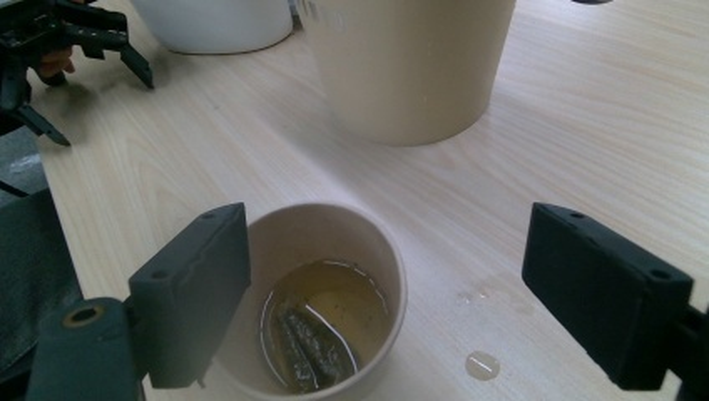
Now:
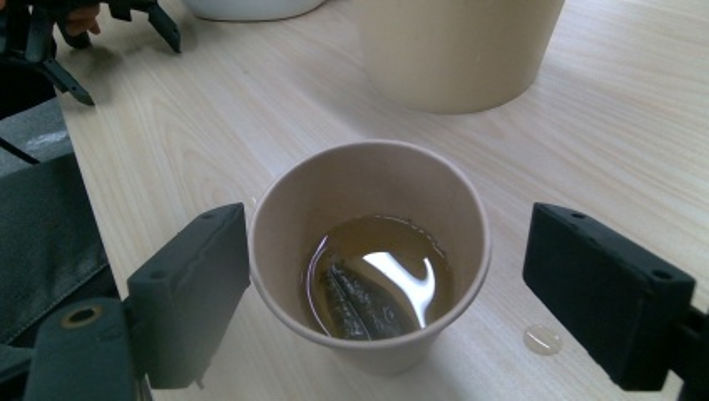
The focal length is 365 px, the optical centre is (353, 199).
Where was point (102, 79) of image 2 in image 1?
[78, 118]
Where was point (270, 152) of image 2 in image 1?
[238, 190]
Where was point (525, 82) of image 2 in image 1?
[476, 114]
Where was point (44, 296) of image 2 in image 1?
[28, 332]
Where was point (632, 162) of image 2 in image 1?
[570, 190]
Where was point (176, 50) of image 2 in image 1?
[149, 86]
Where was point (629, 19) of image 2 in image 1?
[574, 46]
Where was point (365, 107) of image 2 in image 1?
[328, 141]
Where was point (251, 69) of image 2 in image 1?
[221, 104]
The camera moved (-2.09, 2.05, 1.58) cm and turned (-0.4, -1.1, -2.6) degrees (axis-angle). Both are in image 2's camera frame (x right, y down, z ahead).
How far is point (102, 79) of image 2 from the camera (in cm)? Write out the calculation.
Match in image 1: (78, 118)
Lens distortion: small
Corrected for the turn = (78, 118) rotated by (0.4, 1.1, 2.6) degrees = (92, 104)
Parallax in y = 104 - 79 = 25 px
Pixels from centre = 104 - 199 = -95 px
Depth = (focal length * move down - pixels from centre * move ahead) / parallax = (365 * 2.05 - (-95) * 1.58) / 25 = (748.25 - (-150.1)) / 25 = 898.35 / 25 = 35.9 cm
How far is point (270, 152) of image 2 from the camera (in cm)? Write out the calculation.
Match in image 1: (238, 190)
Lens distortion: small
Corrected for the turn = (238, 190) rotated by (0.4, 1.1, 2.6) degrees = (246, 182)
Parallax in y = 182 - 152 = 30 px
Pixels from centre = 182 - 199 = -17 px
Depth = (focal length * move down - pixels from centre * move ahead) / parallax = (365 * 2.05 - (-17) * 1.58) / 30 = (748.25 - (-26.86)) / 30 = 775.11 / 30 = 25.8 cm
